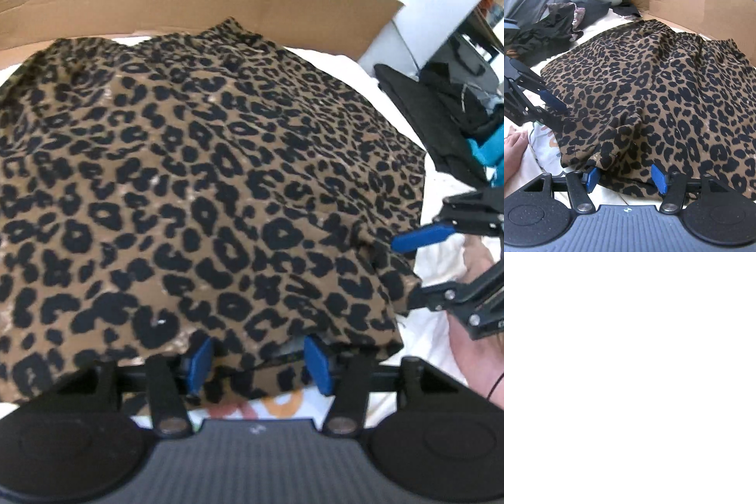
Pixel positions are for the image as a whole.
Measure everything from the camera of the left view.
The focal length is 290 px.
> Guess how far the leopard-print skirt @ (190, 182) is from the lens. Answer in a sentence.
The leopard-print skirt @ (190, 182) is at a depth of 8.1 inches.
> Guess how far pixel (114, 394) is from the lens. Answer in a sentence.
Pixel (114, 394) is at a depth of 2.6 inches.
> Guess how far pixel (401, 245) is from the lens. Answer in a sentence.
Pixel (401, 245) is at a depth of 8.7 inches.
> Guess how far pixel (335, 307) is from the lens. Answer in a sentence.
Pixel (335, 307) is at a depth of 7.2 inches.
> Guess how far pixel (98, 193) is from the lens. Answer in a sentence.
Pixel (98, 193) is at a depth of 7.0 inches.
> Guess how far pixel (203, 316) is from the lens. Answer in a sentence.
Pixel (203, 316) is at a depth of 6.6 inches.
